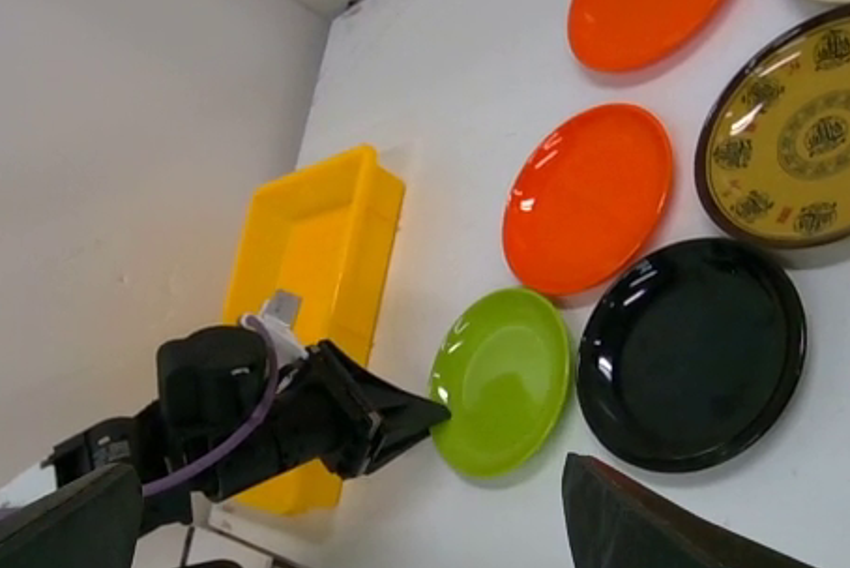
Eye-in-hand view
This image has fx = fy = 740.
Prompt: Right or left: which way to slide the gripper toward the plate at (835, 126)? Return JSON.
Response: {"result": "right"}

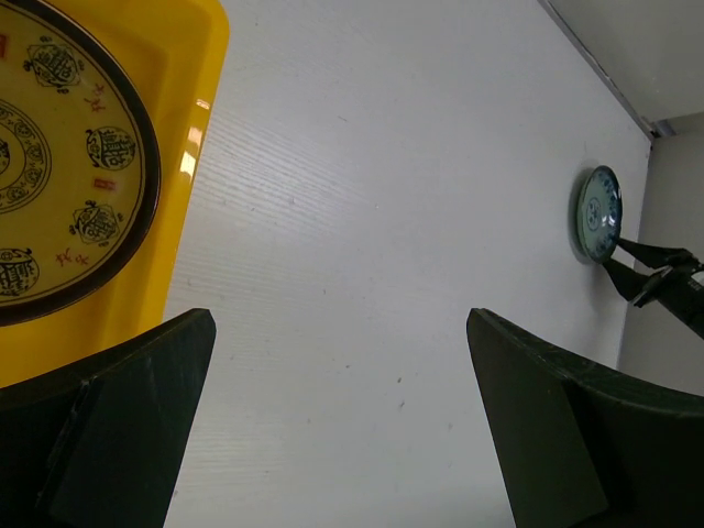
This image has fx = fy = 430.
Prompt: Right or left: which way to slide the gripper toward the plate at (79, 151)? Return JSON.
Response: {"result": "left"}

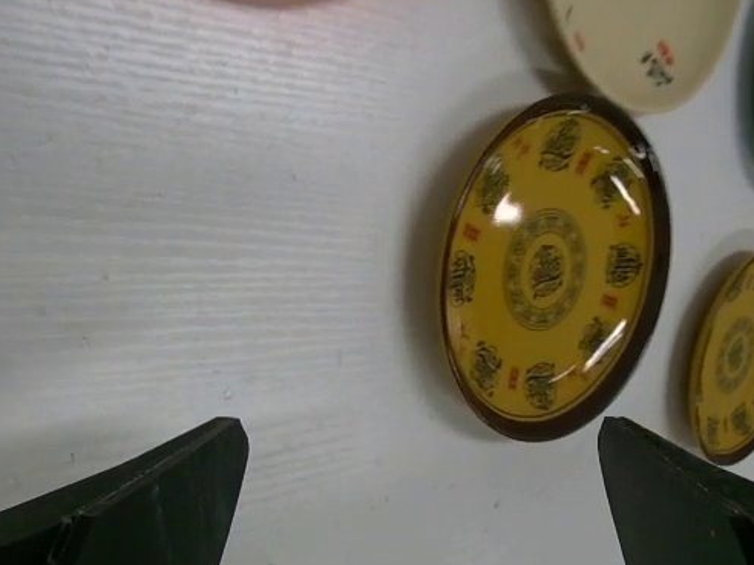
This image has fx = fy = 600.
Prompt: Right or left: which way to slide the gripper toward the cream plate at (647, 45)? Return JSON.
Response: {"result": "right"}

